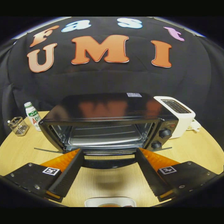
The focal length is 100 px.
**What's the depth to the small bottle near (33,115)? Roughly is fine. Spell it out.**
Thirty-eight centimetres.

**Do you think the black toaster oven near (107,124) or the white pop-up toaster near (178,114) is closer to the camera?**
The black toaster oven.

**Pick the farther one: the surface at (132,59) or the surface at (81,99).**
The surface at (132,59).

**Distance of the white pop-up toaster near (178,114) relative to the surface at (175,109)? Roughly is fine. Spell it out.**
Six centimetres.

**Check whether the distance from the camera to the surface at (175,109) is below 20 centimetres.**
No.

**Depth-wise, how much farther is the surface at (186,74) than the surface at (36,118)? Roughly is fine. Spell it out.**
Twenty centimetres.

